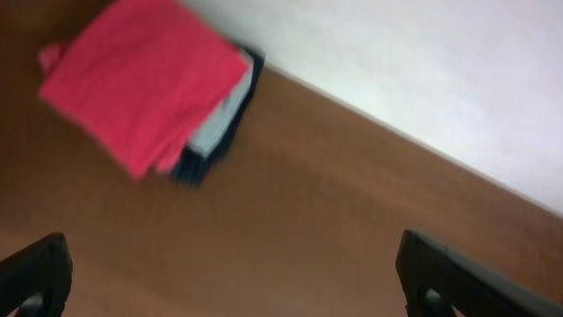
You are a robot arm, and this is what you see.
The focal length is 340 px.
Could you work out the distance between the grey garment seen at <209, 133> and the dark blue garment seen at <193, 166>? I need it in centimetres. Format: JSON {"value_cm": 6.0}
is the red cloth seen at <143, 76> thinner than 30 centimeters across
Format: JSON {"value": true}
